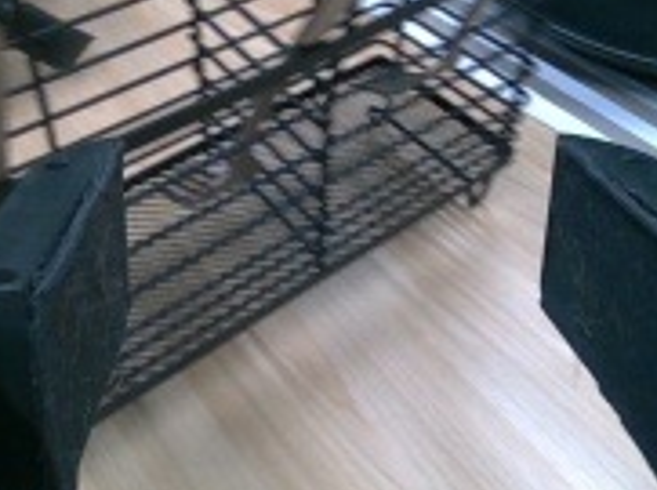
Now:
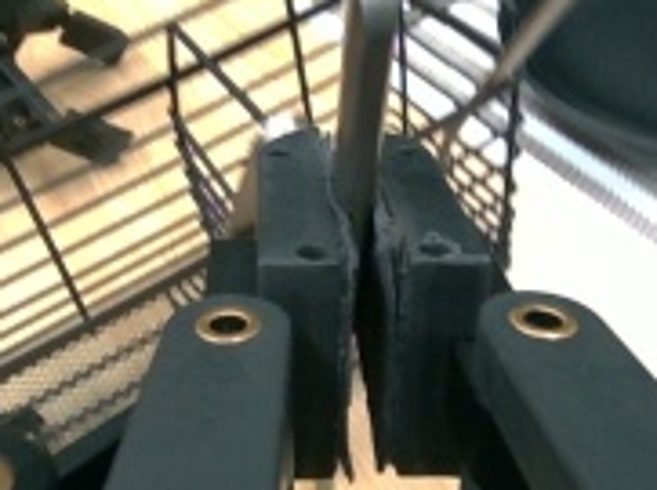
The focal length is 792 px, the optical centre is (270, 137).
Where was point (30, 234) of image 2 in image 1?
out of view
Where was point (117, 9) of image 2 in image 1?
out of view
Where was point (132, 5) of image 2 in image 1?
out of view
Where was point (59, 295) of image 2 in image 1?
hidden
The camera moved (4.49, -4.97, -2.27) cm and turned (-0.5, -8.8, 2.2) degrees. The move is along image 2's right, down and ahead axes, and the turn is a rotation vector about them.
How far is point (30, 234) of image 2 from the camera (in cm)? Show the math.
Same point in image 1: out of view, so can't triangulate
Depth by eye ≈ 40.3 cm
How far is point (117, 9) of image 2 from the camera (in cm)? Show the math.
Same point in image 1: out of view, so can't triangulate
Depth by eye ≈ 55.8 cm
